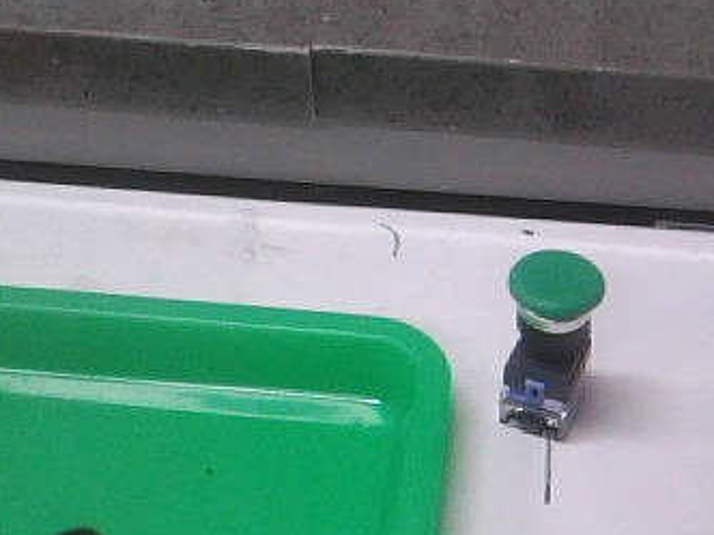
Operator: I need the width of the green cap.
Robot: 3.6 centimeters
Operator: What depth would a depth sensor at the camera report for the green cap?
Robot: 41.0 centimeters
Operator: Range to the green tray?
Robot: 43.6 centimeters
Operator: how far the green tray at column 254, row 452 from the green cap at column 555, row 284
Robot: 14.2 centimeters
